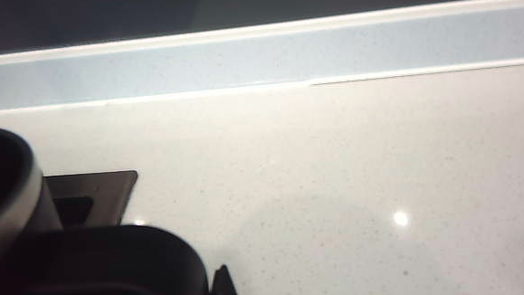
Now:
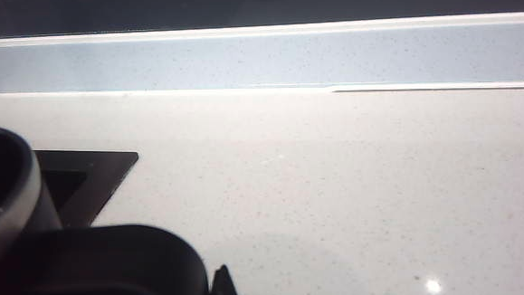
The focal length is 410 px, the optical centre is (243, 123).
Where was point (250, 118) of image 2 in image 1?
[236, 122]
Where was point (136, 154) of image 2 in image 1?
[135, 172]
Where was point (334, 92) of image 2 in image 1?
[312, 86]
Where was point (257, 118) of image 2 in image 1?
[243, 121]
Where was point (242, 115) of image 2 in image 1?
[227, 118]
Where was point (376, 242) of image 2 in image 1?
[368, 242]
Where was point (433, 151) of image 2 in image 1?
[407, 144]
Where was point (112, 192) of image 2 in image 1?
[121, 215]
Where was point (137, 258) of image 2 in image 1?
on the gripper
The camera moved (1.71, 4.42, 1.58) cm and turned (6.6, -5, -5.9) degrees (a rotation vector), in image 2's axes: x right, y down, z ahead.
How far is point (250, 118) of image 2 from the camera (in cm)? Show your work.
Match in image 1: (236, 122)
Lens distortion: small
With the camera's turn undone = (236, 122) rotated by (-6.6, 5, 5.9) degrees = (270, 171)
Disparity in y = 171 - 118 = 53 px
Pixels from centre = 171 - 123 = 48 px
Depth = (focal length * move down - pixels from centre * move ahead) / disparity = (410 * 4.42 - 48 * 1.58) / 53 = (1812.2 - 75.84) / 53 = 1736.36 / 53 = 32.8 cm
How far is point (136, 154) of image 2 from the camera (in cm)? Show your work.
Match in image 1: (135, 172)
Lens distortion: small
With the camera's turn undone = (135, 172) rotated by (-6.6, 5, 5.9) degrees = (164, 210)
Disparity in y = 210 - 154 = 56 px
Pixels from centre = 210 - 123 = 87 px
Depth = (focal length * move down - pixels from centre * move ahead) / disparity = (410 * 4.42 - 87 * 1.58) / 56 = (1812.2 - 137.46) / 56 = 1674.74 / 56 = 29.9 cm
